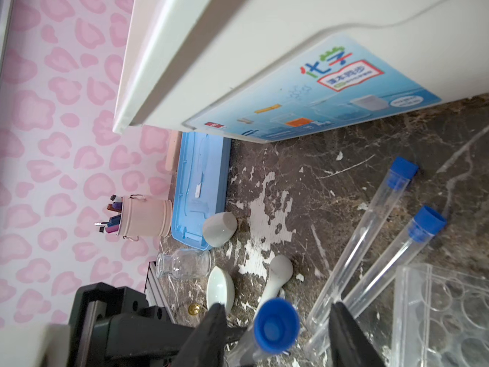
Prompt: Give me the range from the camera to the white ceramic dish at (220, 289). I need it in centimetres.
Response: 35.2 centimetres

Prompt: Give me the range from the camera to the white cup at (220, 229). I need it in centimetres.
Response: 34.8 centimetres

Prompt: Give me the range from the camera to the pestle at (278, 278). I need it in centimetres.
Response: 24.9 centimetres

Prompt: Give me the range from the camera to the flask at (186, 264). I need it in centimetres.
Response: 45.9 centimetres

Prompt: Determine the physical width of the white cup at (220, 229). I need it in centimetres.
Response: 5.0 centimetres

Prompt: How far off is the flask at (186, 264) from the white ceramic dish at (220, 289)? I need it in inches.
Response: 5.4 inches

